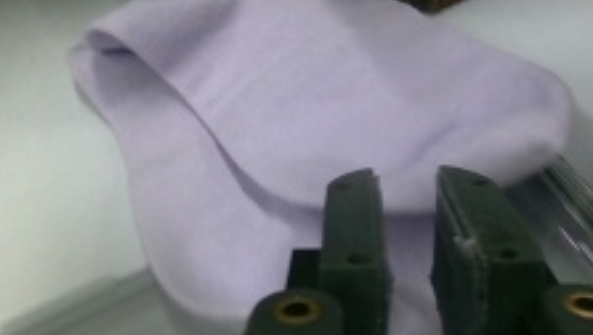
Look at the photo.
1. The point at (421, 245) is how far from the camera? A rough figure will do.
It's roughly 13 centimeters from the lens.
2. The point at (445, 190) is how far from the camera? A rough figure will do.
It's roughly 9 centimeters from the lens.
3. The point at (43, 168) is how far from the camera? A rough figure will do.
It's roughly 21 centimeters from the lens.
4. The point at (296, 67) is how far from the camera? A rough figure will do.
It's roughly 19 centimeters from the lens.
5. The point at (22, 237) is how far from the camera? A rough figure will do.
It's roughly 19 centimeters from the lens.
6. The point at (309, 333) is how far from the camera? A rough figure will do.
It's roughly 6 centimeters from the lens.
